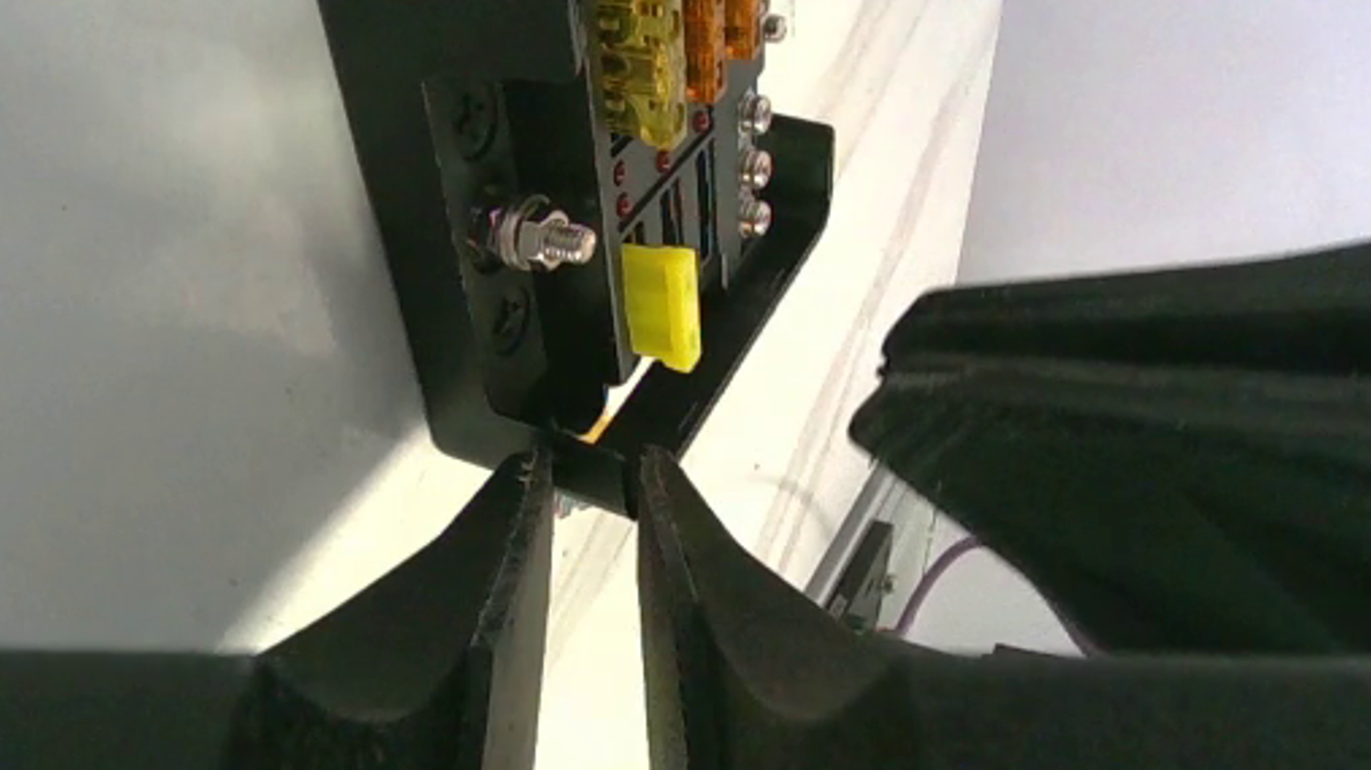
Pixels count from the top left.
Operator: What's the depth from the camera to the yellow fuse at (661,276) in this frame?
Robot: 5.7 inches.
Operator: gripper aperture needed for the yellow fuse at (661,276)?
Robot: 0.4 inches.
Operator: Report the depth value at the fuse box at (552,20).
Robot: 4.0 inches.
